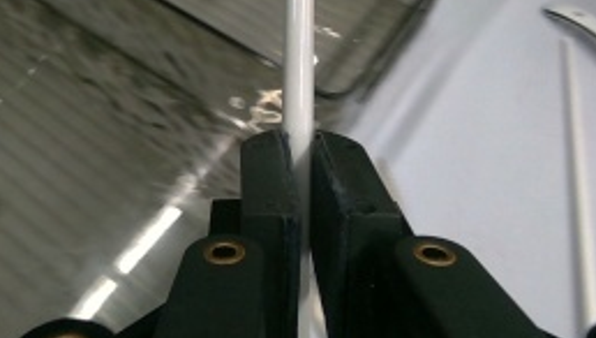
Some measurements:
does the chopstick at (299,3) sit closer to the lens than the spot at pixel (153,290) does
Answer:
yes
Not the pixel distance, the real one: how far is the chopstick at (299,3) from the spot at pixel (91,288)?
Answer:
around 181 mm
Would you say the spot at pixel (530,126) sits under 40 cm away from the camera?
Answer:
yes
